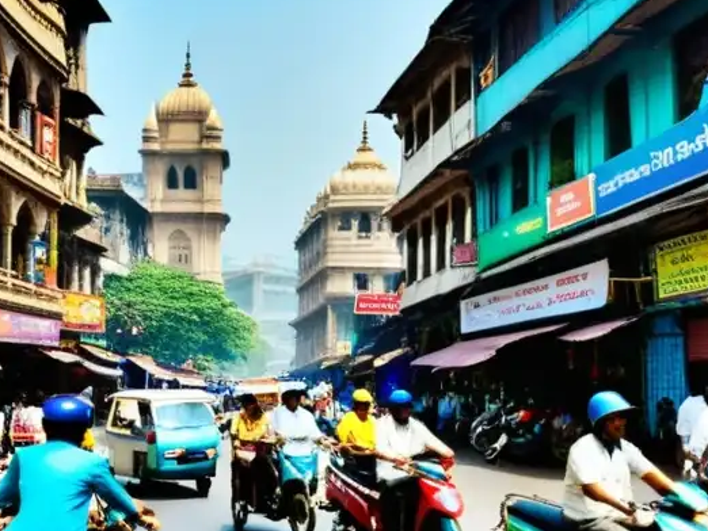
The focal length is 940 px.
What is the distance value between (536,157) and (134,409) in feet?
40.5

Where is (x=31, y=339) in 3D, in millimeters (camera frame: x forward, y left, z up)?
(24831, 8750, -2007)

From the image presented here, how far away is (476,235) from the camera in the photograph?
1077 inches

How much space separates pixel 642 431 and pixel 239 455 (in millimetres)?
9705

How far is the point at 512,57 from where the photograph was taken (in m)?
24.5

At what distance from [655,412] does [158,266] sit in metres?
49.2

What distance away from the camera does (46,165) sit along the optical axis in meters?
26.7

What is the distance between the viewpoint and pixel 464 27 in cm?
2678

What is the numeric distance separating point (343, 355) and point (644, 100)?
46941 mm

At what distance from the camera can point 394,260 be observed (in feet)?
249

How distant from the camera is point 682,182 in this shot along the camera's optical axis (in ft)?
49.6

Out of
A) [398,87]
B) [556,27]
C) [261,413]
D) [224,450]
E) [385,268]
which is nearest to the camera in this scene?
[261,413]

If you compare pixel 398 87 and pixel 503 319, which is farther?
pixel 398 87

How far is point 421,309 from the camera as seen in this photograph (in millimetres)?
32862

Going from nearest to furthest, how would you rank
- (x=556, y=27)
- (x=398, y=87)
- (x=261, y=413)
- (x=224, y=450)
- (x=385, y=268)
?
(x=261, y=413) → (x=556, y=27) → (x=224, y=450) → (x=398, y=87) → (x=385, y=268)

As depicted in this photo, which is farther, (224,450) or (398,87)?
(398,87)

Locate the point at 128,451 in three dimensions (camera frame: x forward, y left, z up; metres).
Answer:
(15.02, 3.71, -3.07)

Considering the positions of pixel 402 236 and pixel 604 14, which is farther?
pixel 402 236

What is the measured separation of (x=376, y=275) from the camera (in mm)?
75892

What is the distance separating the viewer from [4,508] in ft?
14.0

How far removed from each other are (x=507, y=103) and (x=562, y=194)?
457cm

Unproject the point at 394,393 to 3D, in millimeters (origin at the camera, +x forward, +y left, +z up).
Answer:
(7654, -322, -1052)

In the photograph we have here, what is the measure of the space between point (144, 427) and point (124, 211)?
48.0m
